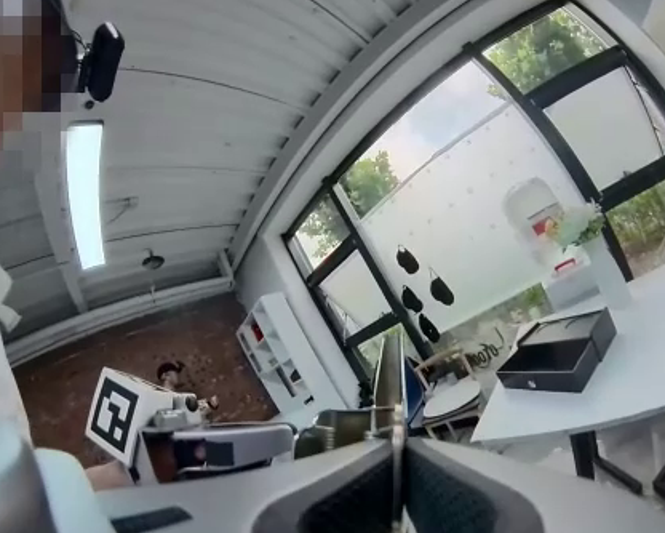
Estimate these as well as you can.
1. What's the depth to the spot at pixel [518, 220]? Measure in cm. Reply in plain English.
The camera sees the spot at pixel [518, 220] at a depth of 95.7 cm.
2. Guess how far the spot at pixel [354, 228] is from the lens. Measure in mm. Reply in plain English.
The camera sees the spot at pixel [354, 228] at a depth of 2268 mm.
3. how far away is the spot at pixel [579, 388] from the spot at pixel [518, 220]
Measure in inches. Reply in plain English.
From the spot at pixel [518, 220] to the spot at pixel [579, 388] it is 37.1 in.
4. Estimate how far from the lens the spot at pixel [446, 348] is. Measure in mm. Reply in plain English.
The spot at pixel [446, 348] sits 1811 mm from the camera.
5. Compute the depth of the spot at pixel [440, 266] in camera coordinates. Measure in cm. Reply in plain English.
Measured from the camera, the spot at pixel [440, 266] is 180.0 cm away.
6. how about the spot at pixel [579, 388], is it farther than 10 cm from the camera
yes
